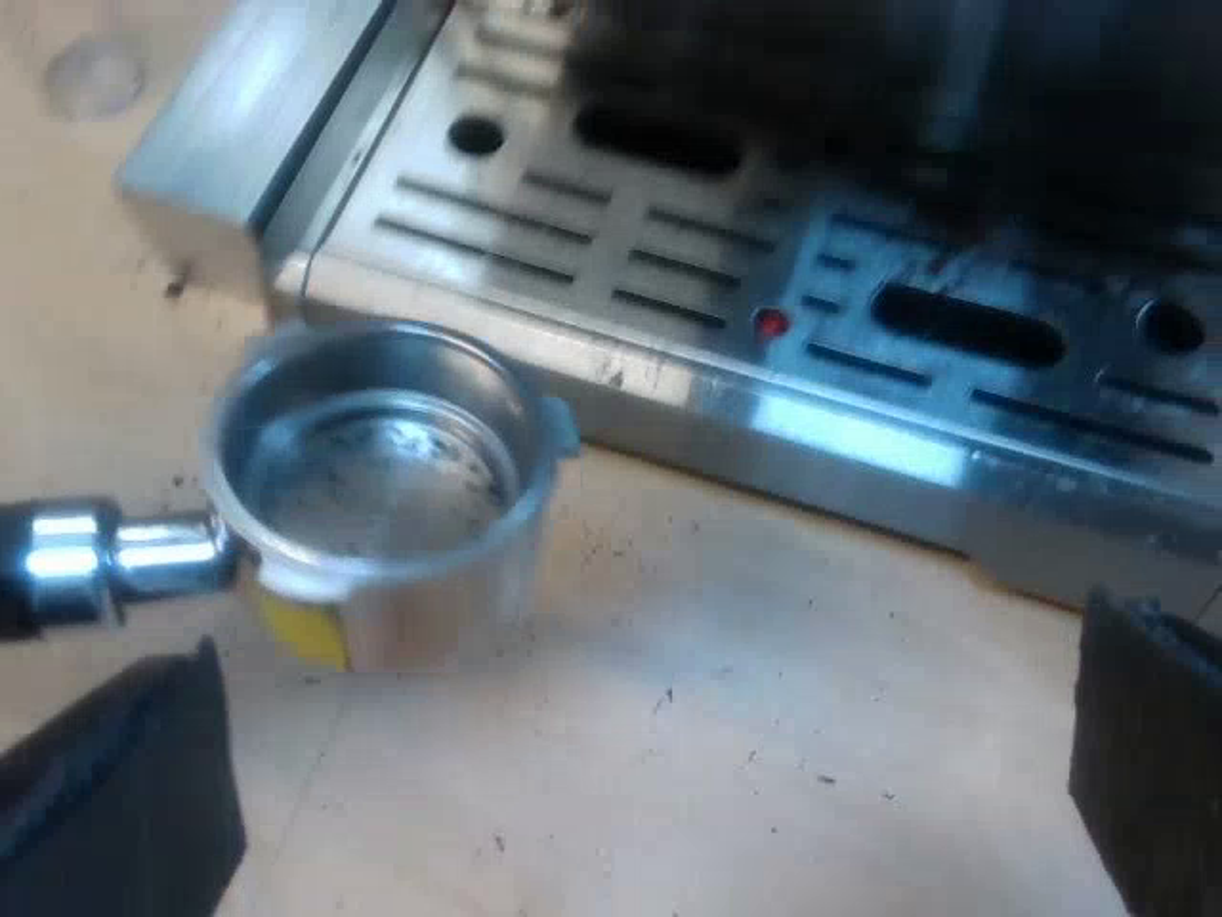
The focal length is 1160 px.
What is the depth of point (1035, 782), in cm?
34.4
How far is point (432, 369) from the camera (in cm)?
23.3
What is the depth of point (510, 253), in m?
0.359
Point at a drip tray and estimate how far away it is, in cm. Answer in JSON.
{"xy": [846, 339], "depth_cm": 34.2}
